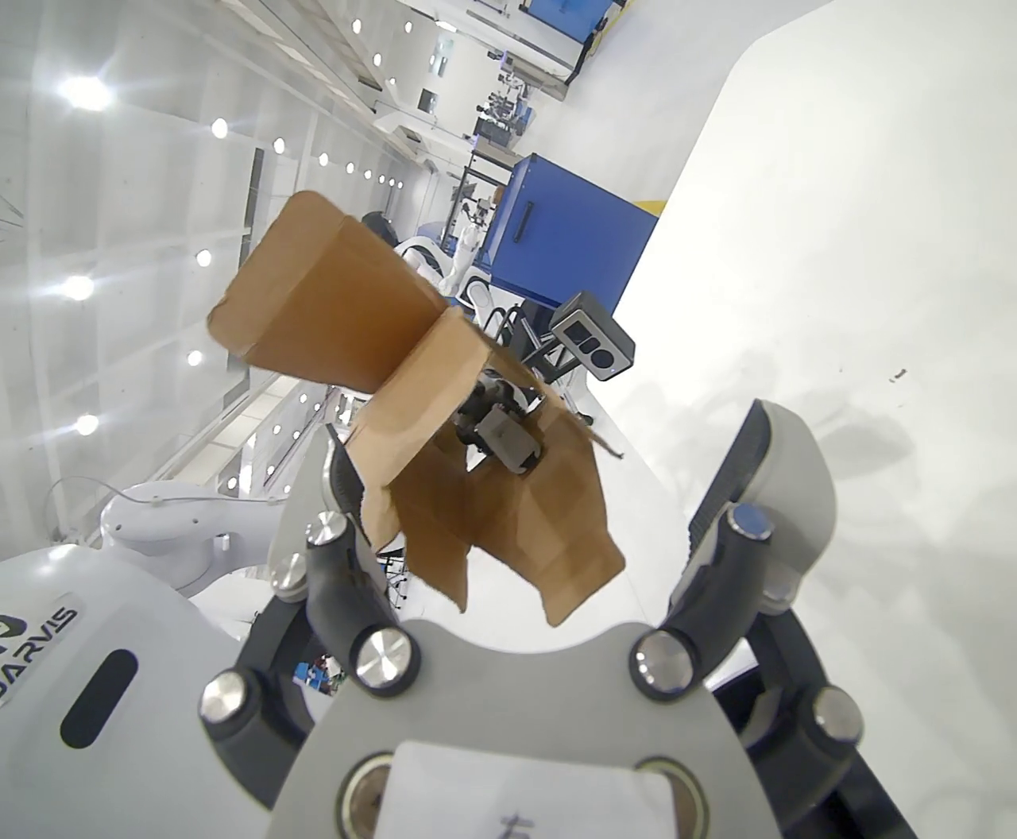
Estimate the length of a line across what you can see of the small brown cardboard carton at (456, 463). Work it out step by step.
True span ≈ 19.4 cm
Opposite edges: (239, 272), (598, 588)
Span in the image = √((598 − 239)² + (588 − 272)²) = 478 px
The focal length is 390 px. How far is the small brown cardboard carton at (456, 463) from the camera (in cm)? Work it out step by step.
Distance from the camera = focal length × true span ÷ span in the image = 390 × 19.4 ÷ 478 = 15.8 cm
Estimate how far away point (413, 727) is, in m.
0.051
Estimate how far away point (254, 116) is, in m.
4.361
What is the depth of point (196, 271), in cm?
437.7
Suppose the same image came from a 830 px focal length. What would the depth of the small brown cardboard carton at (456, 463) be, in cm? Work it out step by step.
Distance from the camera = focal length × true span ÷ span in the image = 830 × 19.4 ÷ 478 = 33.7 cm
